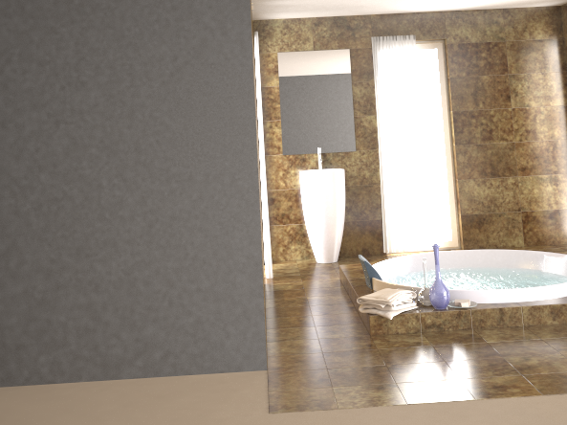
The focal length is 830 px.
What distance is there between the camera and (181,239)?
16.3 ft

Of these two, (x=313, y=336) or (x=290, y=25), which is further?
(x=290, y=25)

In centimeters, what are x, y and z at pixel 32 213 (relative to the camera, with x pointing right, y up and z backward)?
(-145, 0, -492)

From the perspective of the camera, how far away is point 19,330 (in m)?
4.98

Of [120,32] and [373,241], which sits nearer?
[120,32]

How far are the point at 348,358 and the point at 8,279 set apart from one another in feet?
6.62

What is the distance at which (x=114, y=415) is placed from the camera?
14.5 ft

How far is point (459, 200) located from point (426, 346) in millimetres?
3766

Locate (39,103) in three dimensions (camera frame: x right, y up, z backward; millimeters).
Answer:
(-1435, 628, -4859)

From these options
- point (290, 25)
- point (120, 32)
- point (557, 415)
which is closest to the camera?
point (557, 415)

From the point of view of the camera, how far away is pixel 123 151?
16.1 feet

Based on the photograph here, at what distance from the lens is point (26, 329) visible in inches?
196

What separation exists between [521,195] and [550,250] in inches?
24.5

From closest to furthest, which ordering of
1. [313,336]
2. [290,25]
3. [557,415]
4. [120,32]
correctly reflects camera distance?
1. [557,415]
2. [120,32]
3. [313,336]
4. [290,25]

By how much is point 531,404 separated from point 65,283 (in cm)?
257

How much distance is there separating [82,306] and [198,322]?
26.1 inches

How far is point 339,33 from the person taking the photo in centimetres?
864

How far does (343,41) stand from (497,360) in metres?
4.52

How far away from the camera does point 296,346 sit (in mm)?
5503

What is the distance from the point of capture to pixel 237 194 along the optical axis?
4.94 m

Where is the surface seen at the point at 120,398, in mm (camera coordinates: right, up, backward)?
(-849, -935, -4688)

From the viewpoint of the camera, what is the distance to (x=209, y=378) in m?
4.96

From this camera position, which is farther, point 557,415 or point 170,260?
point 170,260
